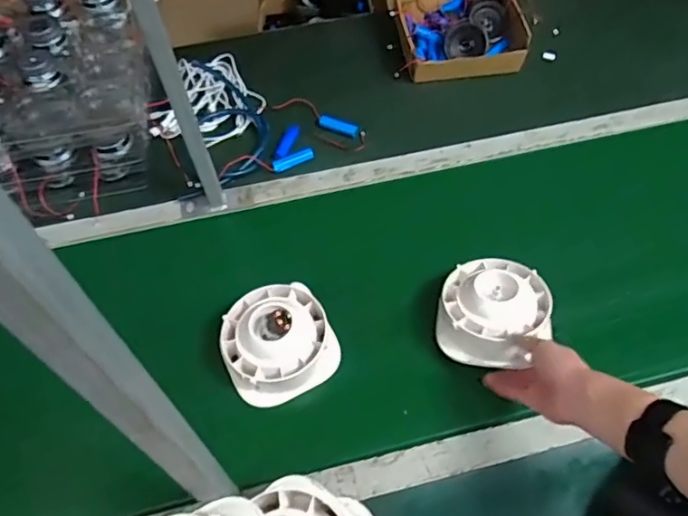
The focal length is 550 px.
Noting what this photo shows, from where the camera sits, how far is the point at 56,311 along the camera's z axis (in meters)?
0.235

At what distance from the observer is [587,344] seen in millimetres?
968

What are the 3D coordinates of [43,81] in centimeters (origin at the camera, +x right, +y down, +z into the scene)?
(-43.3, -25.4, 78.5)

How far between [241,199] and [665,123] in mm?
675

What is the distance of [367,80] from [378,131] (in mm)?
93

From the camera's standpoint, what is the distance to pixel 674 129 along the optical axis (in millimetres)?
835

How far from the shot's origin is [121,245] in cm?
78.4

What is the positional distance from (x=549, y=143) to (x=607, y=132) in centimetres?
10.9

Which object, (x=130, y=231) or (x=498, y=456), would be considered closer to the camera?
(x=498, y=456)

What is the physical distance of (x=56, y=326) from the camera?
0.236 m

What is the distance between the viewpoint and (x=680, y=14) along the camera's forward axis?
45.34 inches

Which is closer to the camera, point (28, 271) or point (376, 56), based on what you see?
point (28, 271)

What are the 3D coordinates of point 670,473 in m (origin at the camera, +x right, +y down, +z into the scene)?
(0.252, 0.166, 0.425)

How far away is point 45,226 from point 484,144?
2.188 feet

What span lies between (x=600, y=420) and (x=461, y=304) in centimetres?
21.6

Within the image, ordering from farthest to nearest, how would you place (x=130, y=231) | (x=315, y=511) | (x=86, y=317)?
(x=130, y=231) > (x=315, y=511) > (x=86, y=317)

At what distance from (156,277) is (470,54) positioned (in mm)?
648

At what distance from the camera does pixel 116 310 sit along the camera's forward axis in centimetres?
78.6

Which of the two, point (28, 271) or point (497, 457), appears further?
point (497, 457)

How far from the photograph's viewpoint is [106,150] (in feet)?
2.628

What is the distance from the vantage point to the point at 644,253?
0.901 m

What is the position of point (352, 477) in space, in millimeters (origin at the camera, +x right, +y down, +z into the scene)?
(10, 240, 611)

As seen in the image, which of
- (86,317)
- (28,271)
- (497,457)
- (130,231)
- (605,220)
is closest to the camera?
(28,271)
